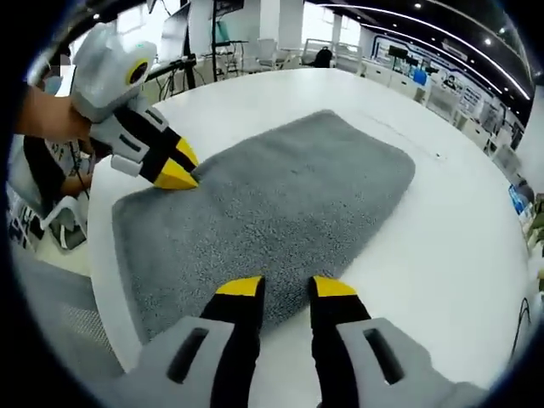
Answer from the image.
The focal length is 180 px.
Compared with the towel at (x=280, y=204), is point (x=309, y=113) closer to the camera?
no
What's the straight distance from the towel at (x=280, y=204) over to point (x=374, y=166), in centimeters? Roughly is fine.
~13 cm
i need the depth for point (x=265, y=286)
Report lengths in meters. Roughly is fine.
~0.11 m
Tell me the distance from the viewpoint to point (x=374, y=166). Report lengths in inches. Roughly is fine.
~8 in
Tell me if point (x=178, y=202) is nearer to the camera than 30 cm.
yes
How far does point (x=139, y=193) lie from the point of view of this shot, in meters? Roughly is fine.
~0.16 m
